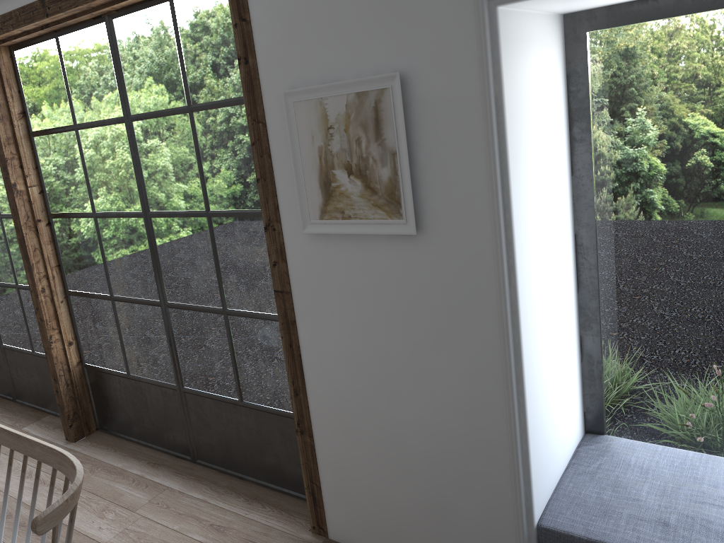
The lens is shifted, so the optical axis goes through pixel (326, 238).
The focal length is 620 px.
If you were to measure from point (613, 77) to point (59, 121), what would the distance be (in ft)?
8.14

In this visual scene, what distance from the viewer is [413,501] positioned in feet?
7.03

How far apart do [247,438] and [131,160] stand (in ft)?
4.47

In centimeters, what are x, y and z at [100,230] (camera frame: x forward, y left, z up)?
(310, 112, 4)

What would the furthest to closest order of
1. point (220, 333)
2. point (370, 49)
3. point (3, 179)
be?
point (3, 179)
point (220, 333)
point (370, 49)

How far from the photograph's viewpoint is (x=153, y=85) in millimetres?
2612

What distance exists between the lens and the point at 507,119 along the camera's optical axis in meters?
1.65

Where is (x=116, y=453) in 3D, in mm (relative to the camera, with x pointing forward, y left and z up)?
(3320, 1111, -1146)

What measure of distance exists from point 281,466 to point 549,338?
136 cm

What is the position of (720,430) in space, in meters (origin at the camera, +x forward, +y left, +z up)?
(2.07, -1.31, -0.64)

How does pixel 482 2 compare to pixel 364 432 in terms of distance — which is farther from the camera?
pixel 364 432

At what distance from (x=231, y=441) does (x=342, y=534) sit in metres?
0.74

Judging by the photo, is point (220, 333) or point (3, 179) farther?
point (3, 179)

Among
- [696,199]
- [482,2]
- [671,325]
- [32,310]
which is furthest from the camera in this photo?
[32,310]

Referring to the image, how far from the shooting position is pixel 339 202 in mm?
1988

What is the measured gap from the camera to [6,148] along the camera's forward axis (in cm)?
318

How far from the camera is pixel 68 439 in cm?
353

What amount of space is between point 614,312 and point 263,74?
146cm

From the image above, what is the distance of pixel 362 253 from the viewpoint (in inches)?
79.2

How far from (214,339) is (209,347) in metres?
0.06

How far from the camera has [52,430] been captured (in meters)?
3.68

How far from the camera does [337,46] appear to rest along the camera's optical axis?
1.88m

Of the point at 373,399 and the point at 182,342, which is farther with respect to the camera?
the point at 182,342
